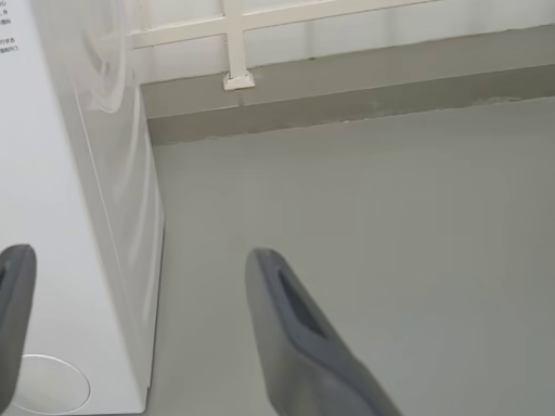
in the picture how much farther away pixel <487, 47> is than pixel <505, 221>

40.5 centimetres.

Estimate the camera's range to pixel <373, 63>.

125.7 centimetres.

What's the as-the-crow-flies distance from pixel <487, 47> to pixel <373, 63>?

23.9 centimetres.

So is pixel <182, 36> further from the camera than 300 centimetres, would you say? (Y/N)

N.

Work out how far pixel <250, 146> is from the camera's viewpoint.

114.5 centimetres.

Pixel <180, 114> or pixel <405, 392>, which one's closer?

Pixel <405, 392>.

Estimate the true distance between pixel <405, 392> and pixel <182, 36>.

80.2 centimetres.

